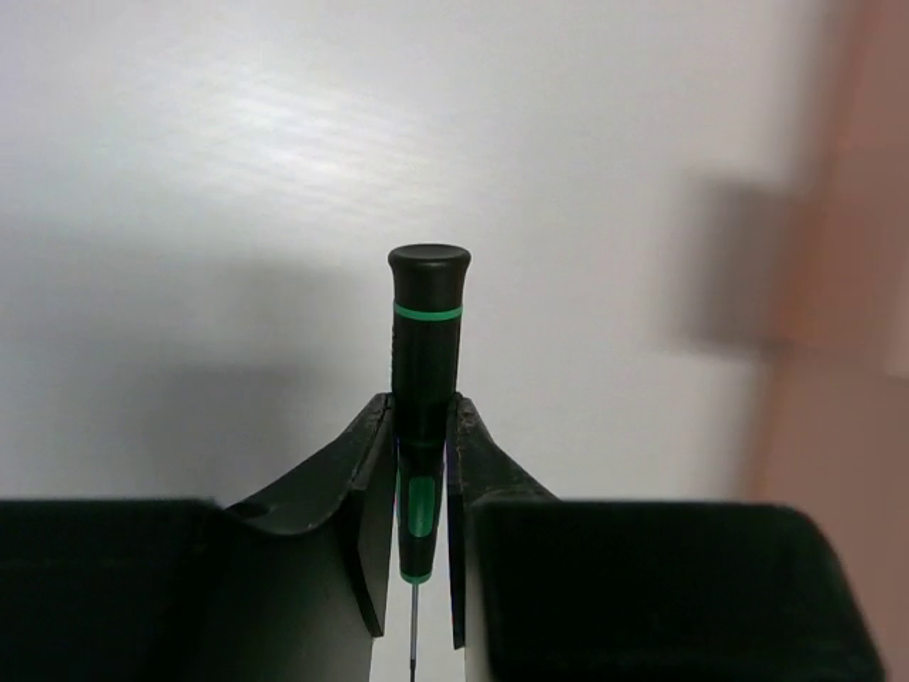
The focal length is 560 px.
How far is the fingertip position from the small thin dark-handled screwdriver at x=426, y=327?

The small thin dark-handled screwdriver at x=426, y=327 is 3.2 centimetres away.

